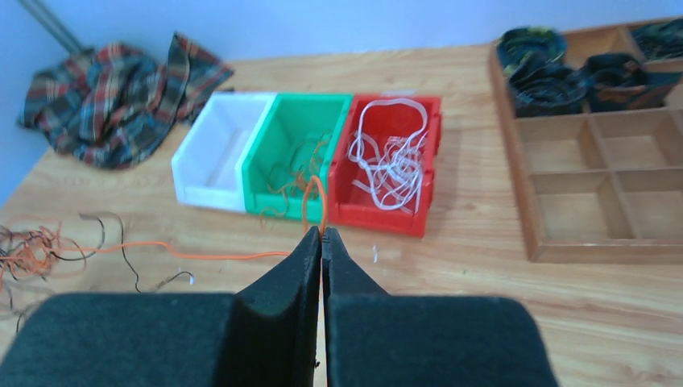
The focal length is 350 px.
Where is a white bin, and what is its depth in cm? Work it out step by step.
Pixel: (207, 160)
Opposite edges: (202, 207), (232, 93)
Span in pixels = √((232 - 202)² + (207 - 93)²) = 118 px
Real span ≈ 18.8 cm
Distance from the camera = focal length × real span / span in pixels = 350 × 18.8 / 118 = 55.8 cm
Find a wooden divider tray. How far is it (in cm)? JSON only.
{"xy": [596, 161], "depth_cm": 40.3}
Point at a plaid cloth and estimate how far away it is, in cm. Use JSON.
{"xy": [107, 101], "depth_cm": 66.8}
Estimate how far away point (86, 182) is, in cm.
63.8
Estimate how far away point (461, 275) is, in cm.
39.7
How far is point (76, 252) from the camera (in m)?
0.548
